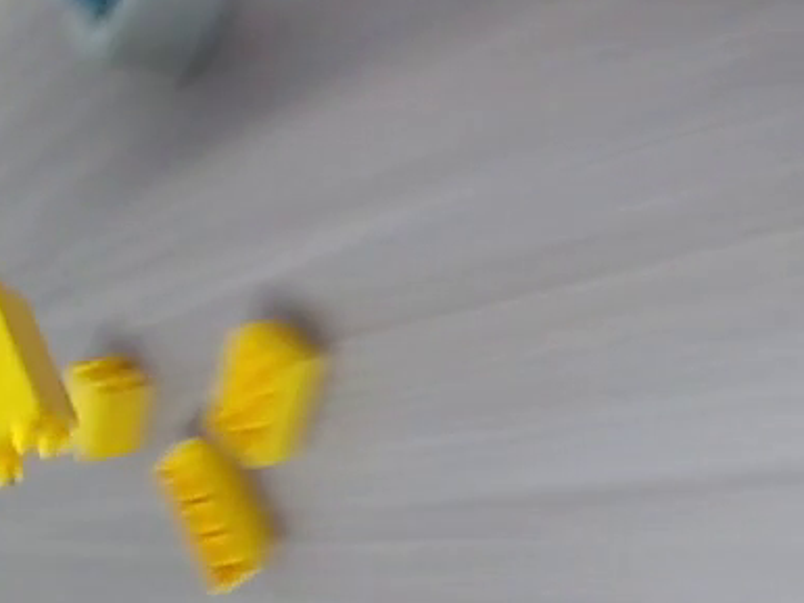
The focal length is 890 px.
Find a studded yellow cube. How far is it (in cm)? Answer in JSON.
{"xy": [259, 412], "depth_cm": 33.0}
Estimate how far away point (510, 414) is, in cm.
29.3
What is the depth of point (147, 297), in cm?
40.0
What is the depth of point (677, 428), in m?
0.261
